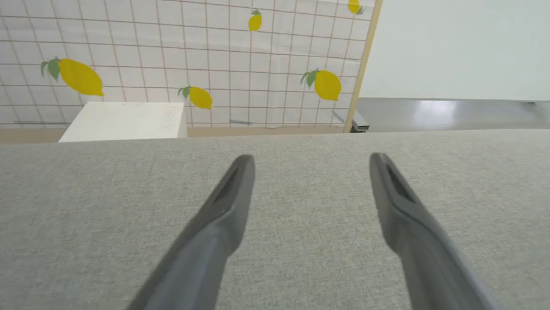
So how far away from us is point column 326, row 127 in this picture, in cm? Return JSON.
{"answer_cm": 87.6}

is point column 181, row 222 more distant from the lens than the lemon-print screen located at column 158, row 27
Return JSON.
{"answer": false}

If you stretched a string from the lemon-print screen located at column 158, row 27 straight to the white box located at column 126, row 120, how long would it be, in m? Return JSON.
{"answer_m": 0.222}

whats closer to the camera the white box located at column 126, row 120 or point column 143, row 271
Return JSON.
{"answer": "point column 143, row 271"}

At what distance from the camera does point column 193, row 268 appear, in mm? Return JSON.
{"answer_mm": 69}

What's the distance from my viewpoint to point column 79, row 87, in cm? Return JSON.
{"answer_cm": 71.6}

